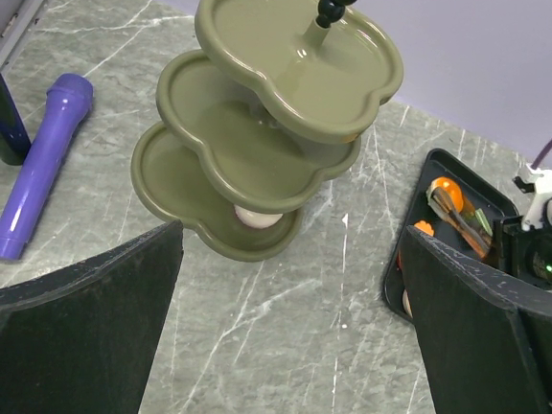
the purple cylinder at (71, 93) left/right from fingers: left: 29 centimetres
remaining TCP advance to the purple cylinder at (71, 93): 29 centimetres
